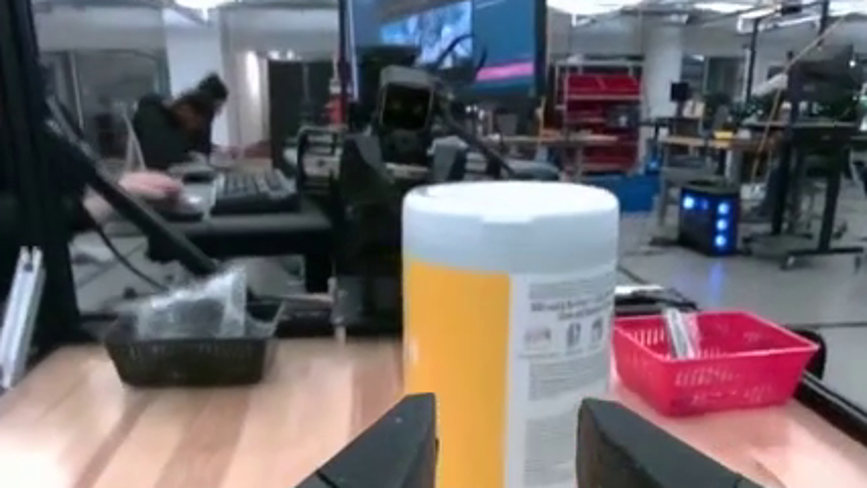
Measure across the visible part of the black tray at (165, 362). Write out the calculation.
Actual span ~ 14.9 cm
Opposite edges: (110, 359), (274, 341)
Span in the image = sqrt((274 - 110)**2 + (359 - 341)**2) = 165 px
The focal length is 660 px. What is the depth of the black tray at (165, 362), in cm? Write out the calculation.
Distance = focal length * actual span / span in the image = 660 * 14.9 / 165 = 59.6 cm
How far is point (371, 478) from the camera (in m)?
0.073
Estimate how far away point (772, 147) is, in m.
4.948
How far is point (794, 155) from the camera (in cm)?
489.0
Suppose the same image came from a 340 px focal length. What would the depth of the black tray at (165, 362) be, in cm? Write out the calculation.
Distance = focal length * actual span / span in the image = 340 * 14.9 / 165 = 30.7 cm
